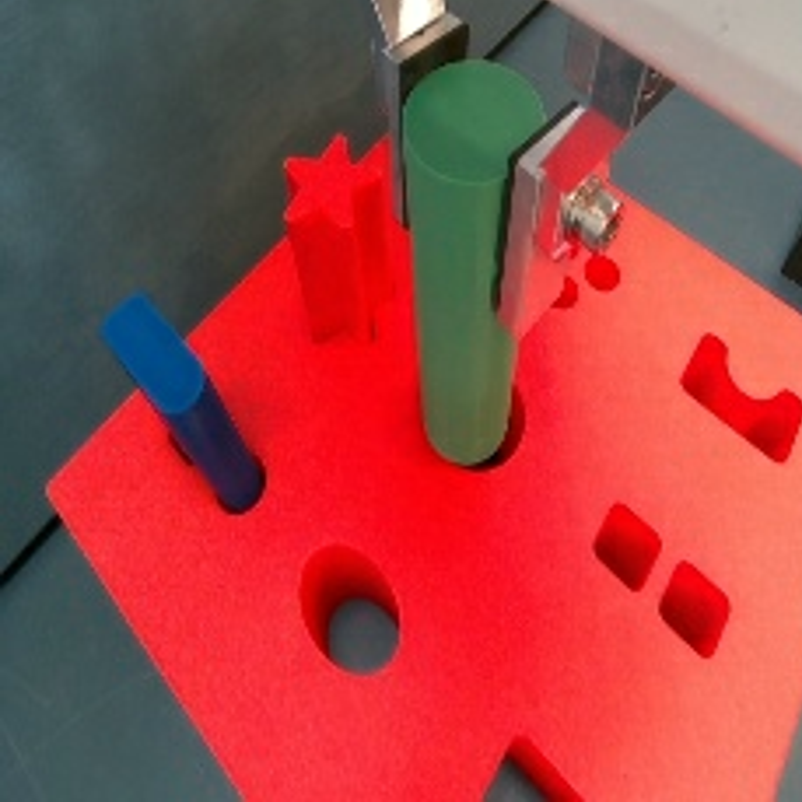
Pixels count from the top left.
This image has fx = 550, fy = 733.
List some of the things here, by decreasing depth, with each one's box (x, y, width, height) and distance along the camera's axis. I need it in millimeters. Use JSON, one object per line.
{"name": "red star-shaped peg", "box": [284, 137, 108, 203], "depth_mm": 180}
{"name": "blue oval peg", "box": [102, 294, 161, 217], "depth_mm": 161}

